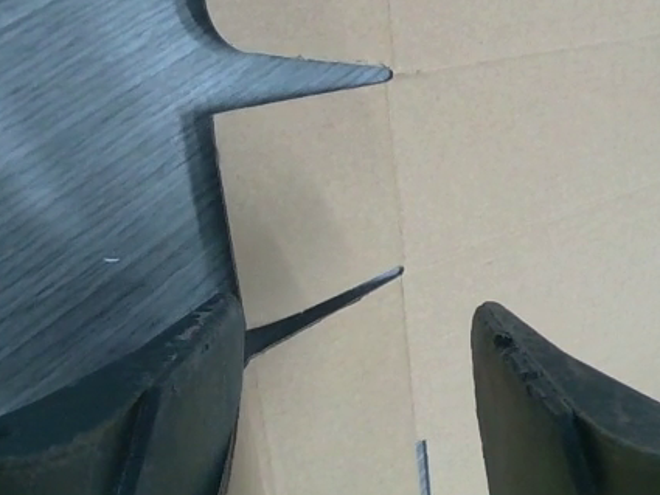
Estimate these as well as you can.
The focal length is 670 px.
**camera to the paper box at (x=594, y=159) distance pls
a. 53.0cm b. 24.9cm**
b. 24.9cm

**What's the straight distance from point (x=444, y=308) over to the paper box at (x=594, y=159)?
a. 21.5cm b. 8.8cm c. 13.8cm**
b. 8.8cm

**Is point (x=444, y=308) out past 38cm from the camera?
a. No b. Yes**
a. No

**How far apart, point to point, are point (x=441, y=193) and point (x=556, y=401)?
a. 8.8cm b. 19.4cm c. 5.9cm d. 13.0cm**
d. 13.0cm

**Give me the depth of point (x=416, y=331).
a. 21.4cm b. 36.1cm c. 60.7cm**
a. 21.4cm

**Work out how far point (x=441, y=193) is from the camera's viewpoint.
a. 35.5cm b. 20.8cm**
b. 20.8cm

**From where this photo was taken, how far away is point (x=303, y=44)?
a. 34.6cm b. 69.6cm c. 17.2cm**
c. 17.2cm

